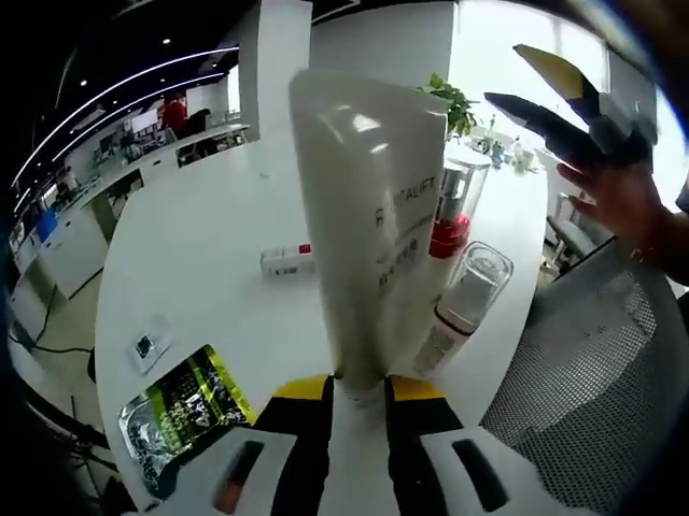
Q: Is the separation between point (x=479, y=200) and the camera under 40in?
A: Yes.
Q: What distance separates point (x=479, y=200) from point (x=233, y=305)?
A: 20.6in.
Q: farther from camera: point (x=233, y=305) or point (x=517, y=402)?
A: Point (x=233, y=305).
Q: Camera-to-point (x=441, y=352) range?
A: 5.4in.
